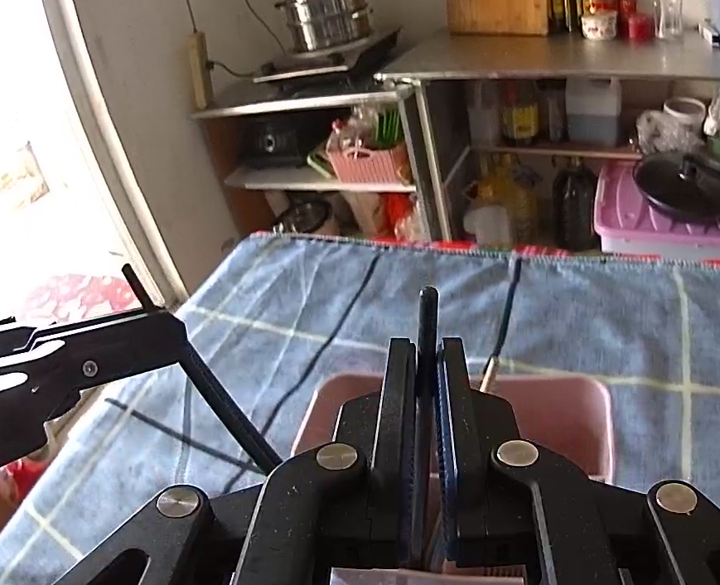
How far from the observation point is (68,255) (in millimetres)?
2533

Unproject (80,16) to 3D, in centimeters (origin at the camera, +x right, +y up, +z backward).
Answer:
(-77.5, 69.3, -106.9)

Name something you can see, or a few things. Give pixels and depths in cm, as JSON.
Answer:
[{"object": "pink utensil holder", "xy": [587, 415], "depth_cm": 23.1}]

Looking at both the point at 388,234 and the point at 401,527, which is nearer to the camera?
the point at 401,527

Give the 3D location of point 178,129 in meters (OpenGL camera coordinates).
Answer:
(-0.566, 0.479, -1.439)

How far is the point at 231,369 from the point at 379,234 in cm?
128.7

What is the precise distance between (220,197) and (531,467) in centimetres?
168.6

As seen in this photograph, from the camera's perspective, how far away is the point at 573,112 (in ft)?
4.239

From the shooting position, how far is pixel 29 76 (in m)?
2.334

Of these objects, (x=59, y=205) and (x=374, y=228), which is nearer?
(x=374, y=228)

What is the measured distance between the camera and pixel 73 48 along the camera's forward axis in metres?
1.133

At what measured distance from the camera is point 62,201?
3.306 m

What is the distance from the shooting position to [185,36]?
1.357 m

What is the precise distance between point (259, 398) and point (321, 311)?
0.413 ft

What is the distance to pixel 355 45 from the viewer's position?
4.119 feet

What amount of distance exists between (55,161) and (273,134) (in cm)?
270.8

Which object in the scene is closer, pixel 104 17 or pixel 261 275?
pixel 261 275

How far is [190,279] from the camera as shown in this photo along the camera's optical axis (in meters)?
1.624
